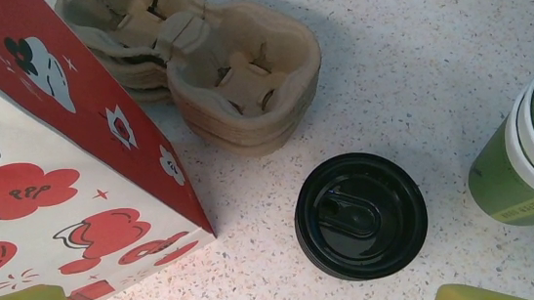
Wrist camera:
From the lens, the bag seen at (19, 178) is about 13 cm away.
Measured from the camera, the farther of the speckled table seen at (418, 21) and the glossy round black lid seen at (361, 215) is the speckled table.
For the glossy round black lid seen at (361, 215), the width is 9 cm.
